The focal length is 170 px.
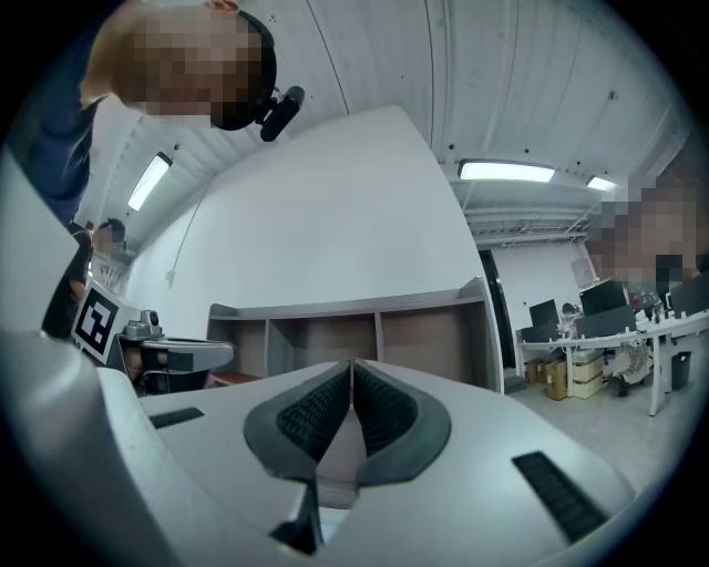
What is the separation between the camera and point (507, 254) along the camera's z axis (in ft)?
9.216

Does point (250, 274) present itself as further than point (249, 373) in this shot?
Yes

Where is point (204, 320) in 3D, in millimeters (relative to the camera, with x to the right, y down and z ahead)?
(-787, 208, 693)

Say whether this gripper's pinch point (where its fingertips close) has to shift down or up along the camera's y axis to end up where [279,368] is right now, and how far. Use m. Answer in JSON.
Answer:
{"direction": "down", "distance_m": 0.209}

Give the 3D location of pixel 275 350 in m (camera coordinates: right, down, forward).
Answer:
(-0.232, 0.204, 0.444)

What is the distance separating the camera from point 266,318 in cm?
44.5

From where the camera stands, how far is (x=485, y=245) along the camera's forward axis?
9.492ft

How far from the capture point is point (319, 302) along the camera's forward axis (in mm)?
565

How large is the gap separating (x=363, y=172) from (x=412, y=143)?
1.185ft

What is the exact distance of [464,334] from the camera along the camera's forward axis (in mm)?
421

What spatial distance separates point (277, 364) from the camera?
1.443 feet

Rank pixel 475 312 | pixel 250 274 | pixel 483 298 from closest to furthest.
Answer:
pixel 483 298 < pixel 475 312 < pixel 250 274

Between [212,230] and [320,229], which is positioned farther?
[212,230]

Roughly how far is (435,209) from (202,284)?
1.266 m

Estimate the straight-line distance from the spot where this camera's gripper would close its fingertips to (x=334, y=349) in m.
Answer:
0.433

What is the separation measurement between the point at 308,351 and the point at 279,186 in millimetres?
923

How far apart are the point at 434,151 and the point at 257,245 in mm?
1893

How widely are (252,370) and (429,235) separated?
0.831 meters

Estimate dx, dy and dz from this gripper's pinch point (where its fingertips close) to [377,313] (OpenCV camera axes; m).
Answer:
(0.059, 0.023, 0.272)

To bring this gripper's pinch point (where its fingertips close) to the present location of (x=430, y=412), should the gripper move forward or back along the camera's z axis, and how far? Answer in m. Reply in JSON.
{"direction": "back", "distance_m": 0.054}

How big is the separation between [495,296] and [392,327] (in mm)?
3609

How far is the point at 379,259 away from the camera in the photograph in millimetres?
568

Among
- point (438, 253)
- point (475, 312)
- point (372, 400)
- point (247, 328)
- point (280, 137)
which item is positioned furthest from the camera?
point (280, 137)

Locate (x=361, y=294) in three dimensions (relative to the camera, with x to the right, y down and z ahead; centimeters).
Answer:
(2.4, 4.3, 54.3)

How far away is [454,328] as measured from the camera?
1.430ft

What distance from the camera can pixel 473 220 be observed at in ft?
7.125

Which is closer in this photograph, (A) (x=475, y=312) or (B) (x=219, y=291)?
(A) (x=475, y=312)
